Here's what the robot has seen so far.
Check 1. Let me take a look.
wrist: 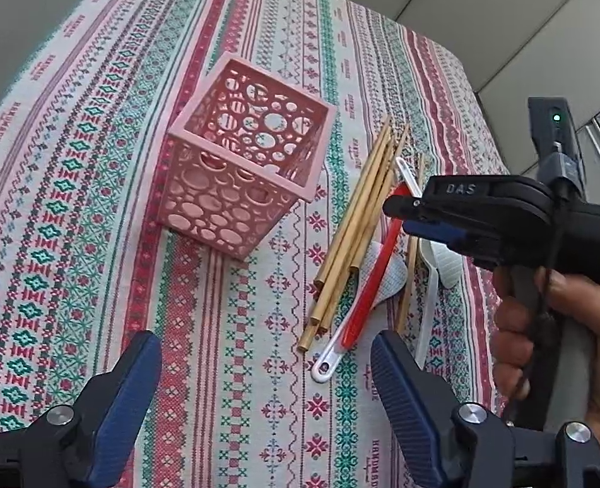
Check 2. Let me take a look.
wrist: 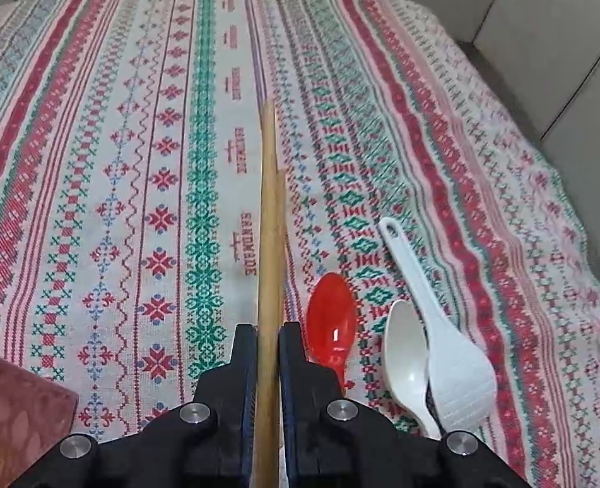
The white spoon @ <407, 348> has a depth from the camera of 7.3 in.
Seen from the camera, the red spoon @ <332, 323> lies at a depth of 7.5 in.
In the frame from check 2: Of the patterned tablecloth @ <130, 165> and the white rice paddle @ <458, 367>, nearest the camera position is the white rice paddle.
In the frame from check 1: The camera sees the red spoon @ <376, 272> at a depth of 12.1 in.
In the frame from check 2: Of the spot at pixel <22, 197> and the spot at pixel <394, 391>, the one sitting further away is the spot at pixel <22, 197>.
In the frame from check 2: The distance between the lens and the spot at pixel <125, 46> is 11.2 in.
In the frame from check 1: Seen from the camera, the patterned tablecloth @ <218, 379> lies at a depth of 9.1 in.
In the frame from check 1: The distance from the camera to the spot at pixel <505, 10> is 34.3 in.
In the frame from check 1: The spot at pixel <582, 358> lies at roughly 6.1 in from the camera.
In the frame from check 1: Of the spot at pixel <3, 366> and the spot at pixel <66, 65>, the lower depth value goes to the spot at pixel <3, 366>.
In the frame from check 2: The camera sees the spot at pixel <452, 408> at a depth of 7.0 in.
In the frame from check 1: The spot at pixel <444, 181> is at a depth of 8.8 in.
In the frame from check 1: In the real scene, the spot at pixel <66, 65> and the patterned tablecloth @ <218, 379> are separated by 11.6 in, point to point.
